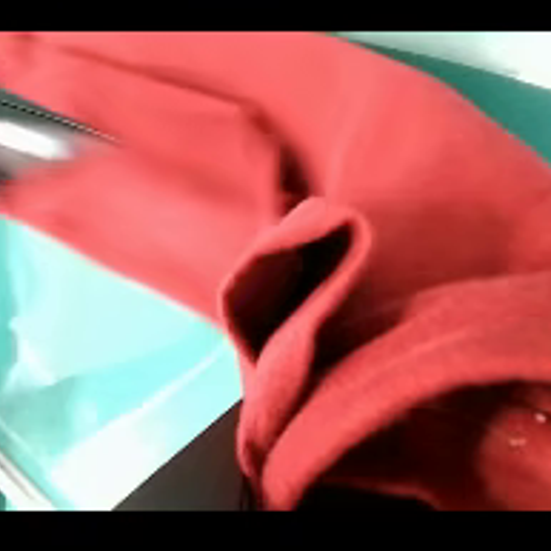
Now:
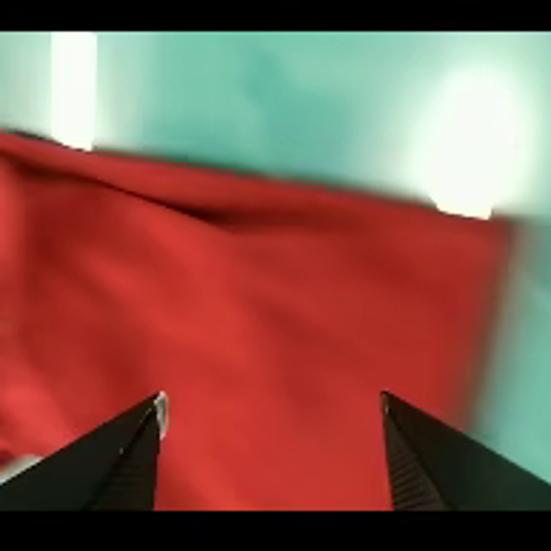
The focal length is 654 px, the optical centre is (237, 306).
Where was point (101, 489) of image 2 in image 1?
on the gripper
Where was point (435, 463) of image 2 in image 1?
on the gripper
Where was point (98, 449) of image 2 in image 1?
on the gripper
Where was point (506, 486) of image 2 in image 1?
on the gripper
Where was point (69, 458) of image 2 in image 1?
on the gripper
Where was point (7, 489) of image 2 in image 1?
on the gripper
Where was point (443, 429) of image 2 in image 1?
on the gripper
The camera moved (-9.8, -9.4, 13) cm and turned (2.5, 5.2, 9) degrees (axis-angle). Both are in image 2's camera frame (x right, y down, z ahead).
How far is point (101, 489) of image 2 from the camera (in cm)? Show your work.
Match in image 1: it moves with the camera, so can't triangulate
Estimated depth: about 11.9 cm
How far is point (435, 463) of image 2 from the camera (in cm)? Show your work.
Match in image 1: it moves with the camera, so can't triangulate
Estimated depth: about 13.2 cm
